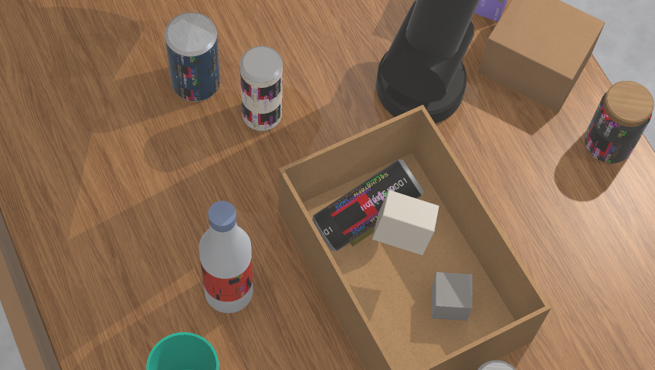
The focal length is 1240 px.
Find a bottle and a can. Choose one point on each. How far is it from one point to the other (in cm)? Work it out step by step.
Bottle: at (225, 260), depth ~ 140.0 cm
Can: at (193, 56), depth ~ 156.0 cm
Difference in the image plane ~ 25.3 cm
Depth difference = 156.0 - 140.0 = 16.0 cm
Total distance = sqrt(difference in the image plane**2 + depth difference**2) = sqrt(25.3**2 + 16.0**2) = 29.9 cm
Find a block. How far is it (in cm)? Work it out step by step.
Position in the image: (452, 296)
Edge pixels: (452, 273), (452, 319)
Size in pixels = 319 - 273 = 46 px
Physical size ~ 5.8 cm
Distance from the camera = focal length * physical size / size in pixels = 1240 * 5.8 / 46 = 156.3 cm
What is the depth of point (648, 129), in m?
2.605
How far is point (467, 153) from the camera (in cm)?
164.8
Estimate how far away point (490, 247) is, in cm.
151.6
